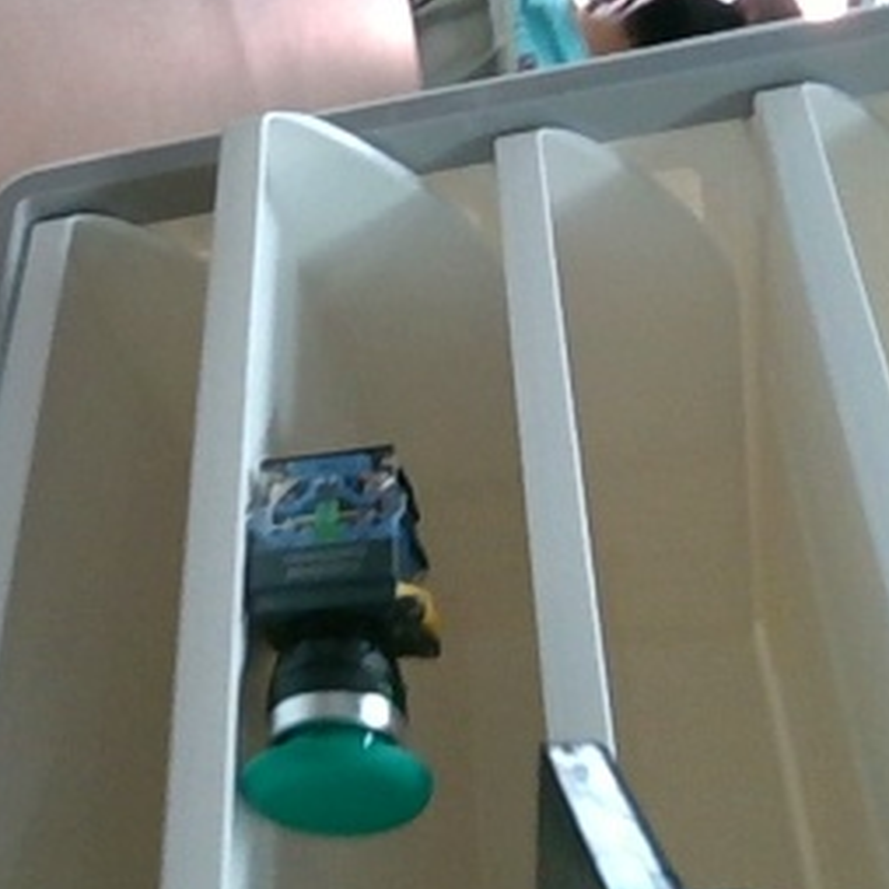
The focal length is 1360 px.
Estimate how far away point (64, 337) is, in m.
0.361
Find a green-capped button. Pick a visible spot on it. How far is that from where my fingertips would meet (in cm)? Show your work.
Where the fingertips would meet: at (170, 787), depth ≈ 16.4 cm
Green-capped button: at (334, 782), depth ≈ 24.5 cm
Forward = object depth − fingertip depth = 24.5 − 16.4 = 8.1 cm
Right of the fingertips ≈ 2.5 cm
Down from the fingertips ≈ 3.0 cm
Total distance = √(forward² + right² + down²) = √(8.1² + 2.5² + 3.0²) = 9.0 cm
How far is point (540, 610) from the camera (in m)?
0.267
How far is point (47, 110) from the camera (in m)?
0.445
